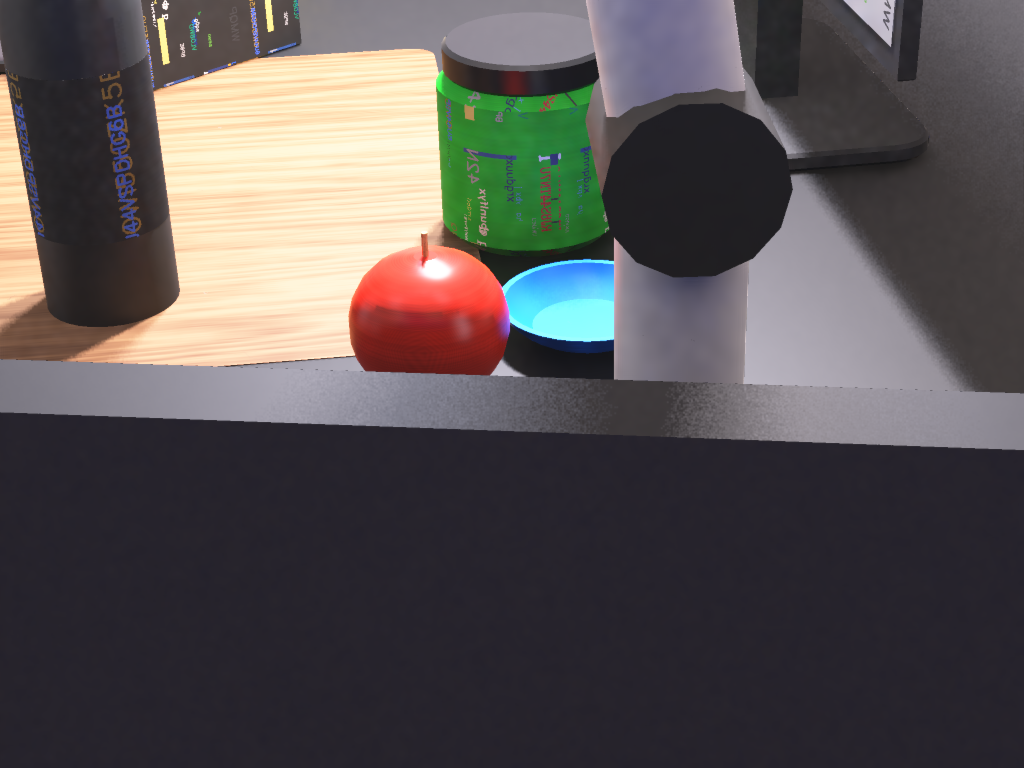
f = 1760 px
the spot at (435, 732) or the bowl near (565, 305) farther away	The bowl near (565, 305).
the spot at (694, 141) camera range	0.542 m.
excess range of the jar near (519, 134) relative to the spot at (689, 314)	0.215 m.
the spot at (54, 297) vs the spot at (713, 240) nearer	The spot at (713, 240).
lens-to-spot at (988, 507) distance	0.314 m.
